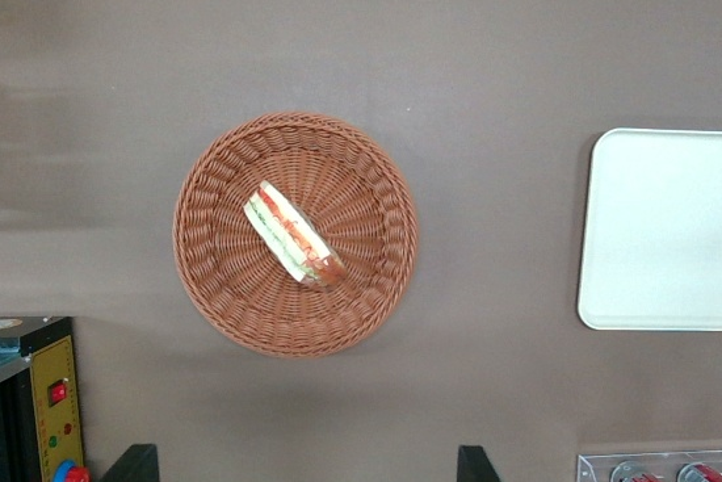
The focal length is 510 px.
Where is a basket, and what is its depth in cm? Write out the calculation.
Location: (360, 205)
Opposite edges: (172, 235), (418, 235)
Span in the image = 418 − 172 = 246 px
Physical span ≈ 29.3 cm
Distance from the camera = focal length × physical span / span in the image = 510 × 29.3 / 246 = 60.7 cm
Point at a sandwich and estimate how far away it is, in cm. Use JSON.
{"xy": [292, 231], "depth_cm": 56.3}
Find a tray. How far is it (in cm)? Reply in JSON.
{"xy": [680, 231], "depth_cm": 68.0}
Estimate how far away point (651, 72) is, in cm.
64.7
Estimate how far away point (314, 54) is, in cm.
63.0
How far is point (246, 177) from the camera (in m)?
0.640
